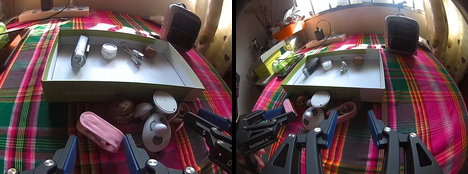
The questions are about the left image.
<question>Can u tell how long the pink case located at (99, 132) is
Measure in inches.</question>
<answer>1.8 inches</answer>
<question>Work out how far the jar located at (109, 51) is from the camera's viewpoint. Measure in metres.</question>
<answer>0.207 metres</answer>
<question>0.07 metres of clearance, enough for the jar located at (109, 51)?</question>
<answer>yes</answer>
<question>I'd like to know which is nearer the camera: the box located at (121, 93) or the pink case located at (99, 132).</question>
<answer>the pink case</answer>
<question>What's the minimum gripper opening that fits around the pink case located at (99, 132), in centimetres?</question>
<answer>2.3 centimetres</answer>
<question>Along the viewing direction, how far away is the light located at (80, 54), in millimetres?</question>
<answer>175 millimetres</answer>
